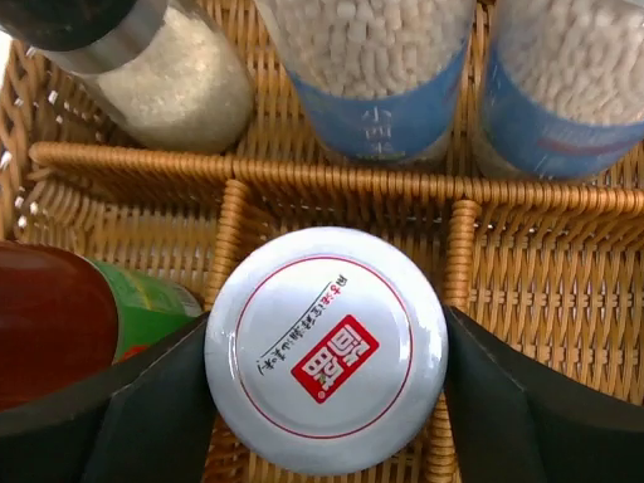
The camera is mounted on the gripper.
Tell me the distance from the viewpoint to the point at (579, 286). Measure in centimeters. Roughly 20.1 centimeters
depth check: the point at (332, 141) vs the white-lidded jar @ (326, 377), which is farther The point at (332, 141)
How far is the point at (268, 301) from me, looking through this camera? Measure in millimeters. Roughly 118 millimeters
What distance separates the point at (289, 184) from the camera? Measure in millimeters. Roughly 182 millimeters
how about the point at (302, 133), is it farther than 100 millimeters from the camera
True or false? True
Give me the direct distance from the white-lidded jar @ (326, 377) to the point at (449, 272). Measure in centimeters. Roughly 7.1 centimeters
